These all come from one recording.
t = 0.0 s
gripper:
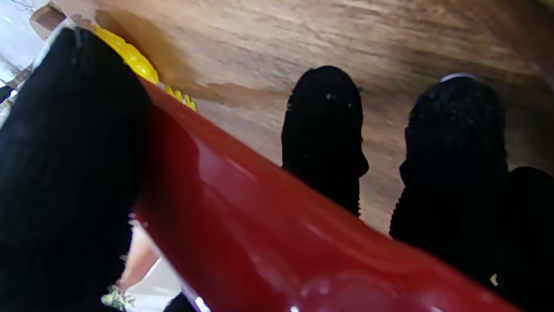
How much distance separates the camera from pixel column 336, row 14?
I'd say 0.117 meters.
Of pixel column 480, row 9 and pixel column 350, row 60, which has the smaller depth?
The nearer one is pixel column 480, row 9.
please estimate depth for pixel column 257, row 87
It's 0.176 meters away.
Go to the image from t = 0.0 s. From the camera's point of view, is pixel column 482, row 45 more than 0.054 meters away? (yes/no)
Yes
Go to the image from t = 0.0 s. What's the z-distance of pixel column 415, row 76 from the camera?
That's 0.119 meters.
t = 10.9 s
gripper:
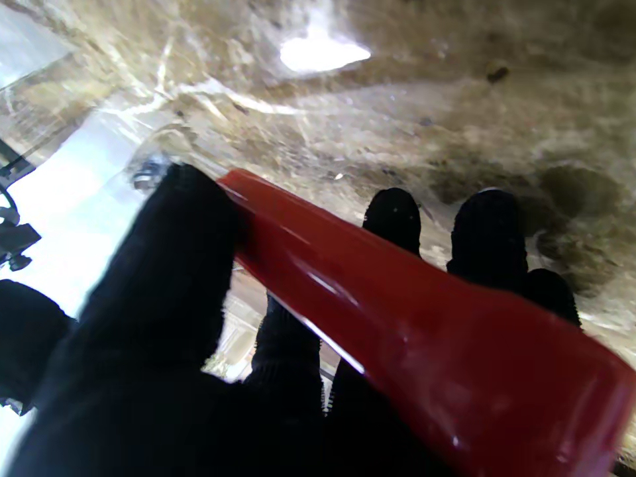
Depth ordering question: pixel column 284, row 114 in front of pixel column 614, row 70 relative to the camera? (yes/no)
No
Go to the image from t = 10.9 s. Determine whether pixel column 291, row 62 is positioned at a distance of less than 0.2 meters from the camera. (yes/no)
Yes
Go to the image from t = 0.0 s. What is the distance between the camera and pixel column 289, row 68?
0.152 meters or so.
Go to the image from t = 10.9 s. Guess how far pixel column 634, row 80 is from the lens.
I'd estimate 0.060 meters.
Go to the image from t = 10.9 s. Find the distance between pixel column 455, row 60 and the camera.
Its depth is about 0.078 meters.
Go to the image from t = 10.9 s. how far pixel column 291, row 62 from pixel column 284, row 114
About 0.024 meters apart.
